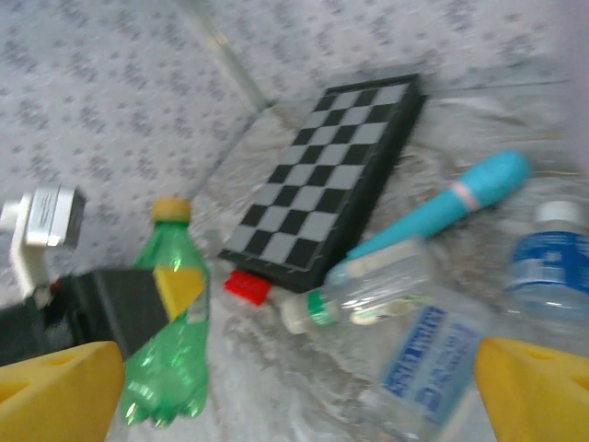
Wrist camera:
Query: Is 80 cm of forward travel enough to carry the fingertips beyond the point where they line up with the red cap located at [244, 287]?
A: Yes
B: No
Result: A
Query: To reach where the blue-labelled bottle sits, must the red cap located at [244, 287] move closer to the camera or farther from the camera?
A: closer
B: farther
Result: A
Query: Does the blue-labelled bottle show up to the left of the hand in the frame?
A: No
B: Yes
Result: A
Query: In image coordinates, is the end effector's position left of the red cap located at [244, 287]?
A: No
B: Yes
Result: A
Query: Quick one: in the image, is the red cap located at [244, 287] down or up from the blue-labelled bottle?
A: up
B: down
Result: A
